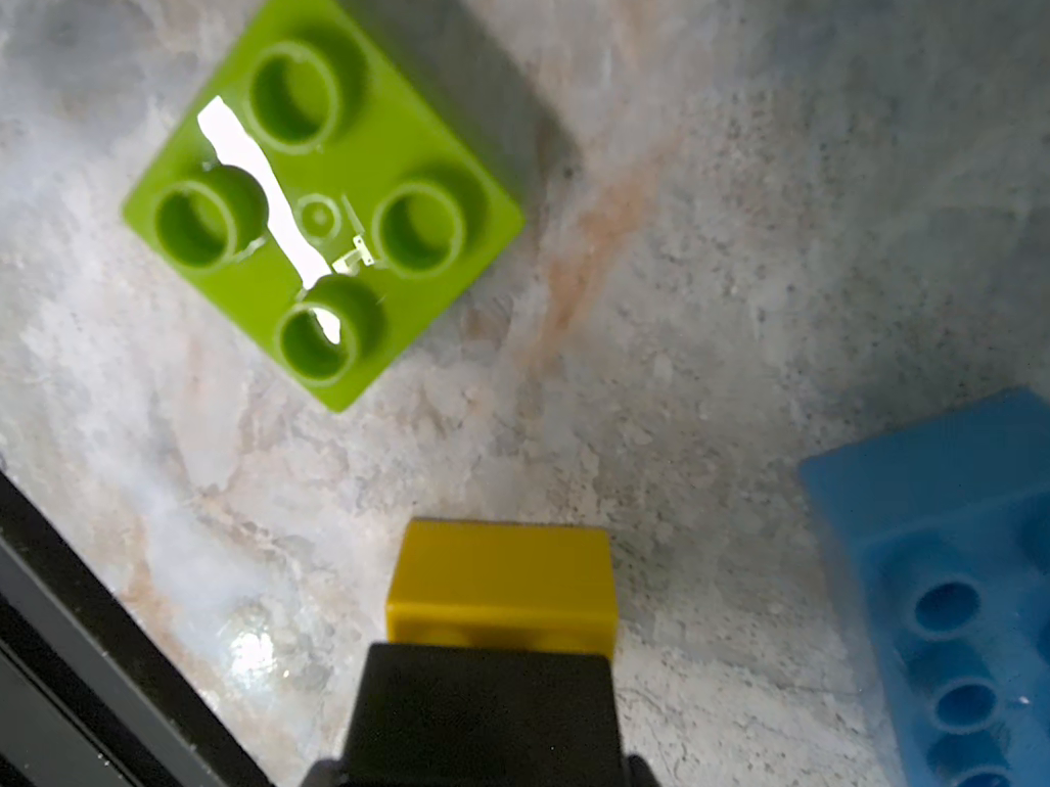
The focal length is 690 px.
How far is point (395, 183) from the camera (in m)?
0.068
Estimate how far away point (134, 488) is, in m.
0.109
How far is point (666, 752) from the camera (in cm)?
12.9
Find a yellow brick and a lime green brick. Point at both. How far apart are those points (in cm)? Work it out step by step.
Yellow brick: at (494, 584), depth ≈ 9.9 cm
Lime green brick: at (317, 200), depth ≈ 6.9 cm
Offset in the image plane ≈ 4.7 cm
Depth offset = 9.9 - 6.9 = 3.0 cm
Total distance = sqrt(offset in the image plane^2 + depth offset^2) = sqrt(4.7^2 + 3.0^2) = 5.6 cm
